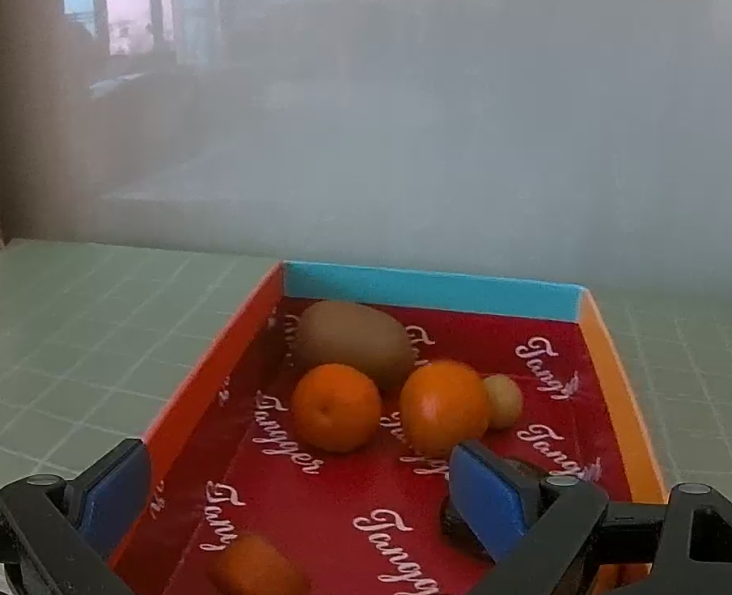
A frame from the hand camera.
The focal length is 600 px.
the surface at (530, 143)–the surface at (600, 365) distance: 23.2 centimeters
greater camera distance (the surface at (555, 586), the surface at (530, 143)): the surface at (530, 143)
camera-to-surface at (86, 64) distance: 48.5 centimeters
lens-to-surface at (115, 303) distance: 39.9 centimeters
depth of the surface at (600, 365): 26.0 centimeters
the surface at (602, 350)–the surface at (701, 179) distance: 25.0 centimeters
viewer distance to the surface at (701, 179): 41.7 centimeters
